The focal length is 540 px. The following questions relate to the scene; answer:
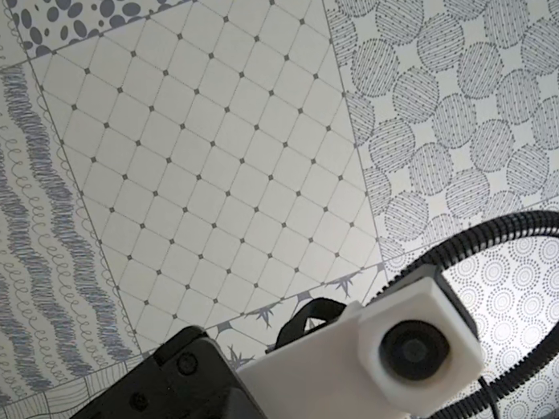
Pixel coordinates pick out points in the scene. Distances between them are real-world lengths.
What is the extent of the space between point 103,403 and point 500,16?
693 millimetres

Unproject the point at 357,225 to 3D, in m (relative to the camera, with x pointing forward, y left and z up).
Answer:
(0.723, -0.097, -0.023)

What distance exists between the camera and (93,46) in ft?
2.07

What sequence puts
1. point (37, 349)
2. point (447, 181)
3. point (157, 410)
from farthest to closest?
point (447, 181), point (37, 349), point (157, 410)

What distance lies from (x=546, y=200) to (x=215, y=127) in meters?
0.46

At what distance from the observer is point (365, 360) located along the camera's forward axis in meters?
0.18

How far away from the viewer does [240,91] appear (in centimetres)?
67.1

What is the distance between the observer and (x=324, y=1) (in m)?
0.68

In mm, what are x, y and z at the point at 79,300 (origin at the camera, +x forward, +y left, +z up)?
(656, 256, -109)

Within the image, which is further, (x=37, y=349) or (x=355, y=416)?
(x=37, y=349)

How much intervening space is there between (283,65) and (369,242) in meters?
0.23

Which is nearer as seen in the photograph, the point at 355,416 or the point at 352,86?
the point at 355,416

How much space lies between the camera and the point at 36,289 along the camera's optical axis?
0.64 m

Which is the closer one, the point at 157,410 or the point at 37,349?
the point at 157,410

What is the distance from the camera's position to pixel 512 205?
2.528 feet

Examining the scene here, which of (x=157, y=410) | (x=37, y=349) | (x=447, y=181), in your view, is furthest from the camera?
(x=447, y=181)

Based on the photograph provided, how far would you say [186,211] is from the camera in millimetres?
672

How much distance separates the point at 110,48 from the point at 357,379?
54.4cm

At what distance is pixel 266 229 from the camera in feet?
2.29

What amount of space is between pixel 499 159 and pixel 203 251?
1.315ft

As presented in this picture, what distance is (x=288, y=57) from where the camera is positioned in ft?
2.23

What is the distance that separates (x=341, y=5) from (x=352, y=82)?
0.08 metres

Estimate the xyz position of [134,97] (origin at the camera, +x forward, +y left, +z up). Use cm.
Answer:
(64.6, 17.4, 12.0)
